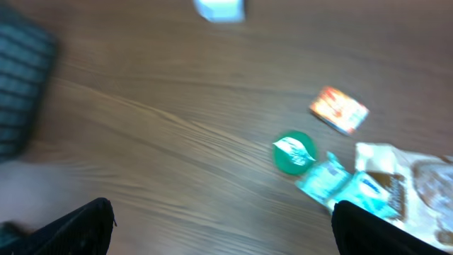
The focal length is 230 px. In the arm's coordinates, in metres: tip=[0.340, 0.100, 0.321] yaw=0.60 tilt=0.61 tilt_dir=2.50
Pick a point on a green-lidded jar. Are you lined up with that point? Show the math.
Green-lidded jar: at (294, 152)
Spot straight below the gripper: (265, 172)
Error right in the picture: about 0.046 m
Error up in the picture: about 0.032 m
Picture right, in the arm's axes = (cos(yaw), sin(yaw)) = (cos(0.60), sin(0.60)) = (0.825, 0.565)
Picture up, in the arm's axes = (-sin(yaw), cos(yaw)) = (-0.565, 0.825)
Move = error right * picture right + error up * picture up = 0.046 * (0.825, 0.565) + 0.032 * (-0.565, 0.825) = (0.020, 0.052) m
Target = tip + move = (0.340, 0.100) + (0.020, 0.052) = (0.360, 0.152) m
Length of the move = sqrt(0.020^2 + 0.052^2) = 0.056 m
Lined up (within 0.02 m)? 0.056 >= 0.02, so no
